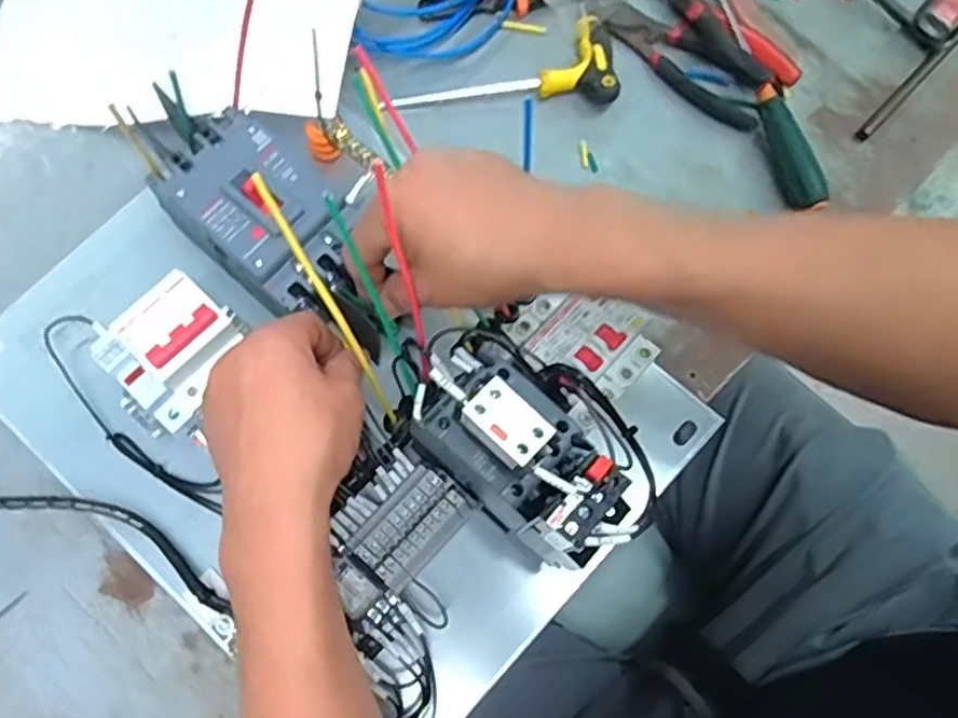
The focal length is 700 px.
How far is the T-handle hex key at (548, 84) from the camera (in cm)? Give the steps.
Edges: (397, 109), (597, 21)
True span: about 16.2 cm
Apparent span = sqrt((597 - 397)^2 + (109 - 21)^2) = 219 px
Distance = focal length * true span / apparent span = 700 * 16.2 / 219 = 51.8 cm
